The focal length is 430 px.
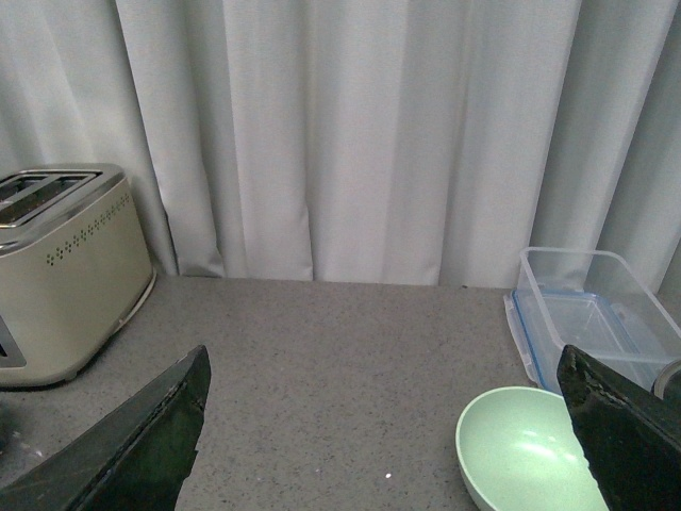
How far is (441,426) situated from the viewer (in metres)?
0.423

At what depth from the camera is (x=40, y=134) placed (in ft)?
1.871

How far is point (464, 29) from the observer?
483mm

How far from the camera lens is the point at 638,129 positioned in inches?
21.26

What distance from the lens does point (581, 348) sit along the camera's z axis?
528mm

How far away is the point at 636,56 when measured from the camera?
0.474 m

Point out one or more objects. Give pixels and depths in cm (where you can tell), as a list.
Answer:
- clear plastic container (592, 314)
- green bowl (527, 451): 39.1 cm

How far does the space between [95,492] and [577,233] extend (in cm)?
66.2

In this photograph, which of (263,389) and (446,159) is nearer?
(263,389)

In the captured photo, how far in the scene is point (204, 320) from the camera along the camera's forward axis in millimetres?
577

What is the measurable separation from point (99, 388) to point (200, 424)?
1.507 ft

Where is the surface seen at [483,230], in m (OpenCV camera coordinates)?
(0.204, -0.044, 0.606)

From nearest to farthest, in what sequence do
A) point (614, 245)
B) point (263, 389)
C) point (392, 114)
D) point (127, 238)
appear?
point (263, 389)
point (392, 114)
point (127, 238)
point (614, 245)

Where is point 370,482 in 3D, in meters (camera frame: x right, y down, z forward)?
(0.026, 0.196, 0.372)

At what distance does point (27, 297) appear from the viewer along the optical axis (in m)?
0.414

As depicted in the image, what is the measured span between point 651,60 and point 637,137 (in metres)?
0.106

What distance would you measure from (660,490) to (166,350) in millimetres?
532

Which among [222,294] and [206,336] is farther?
[222,294]
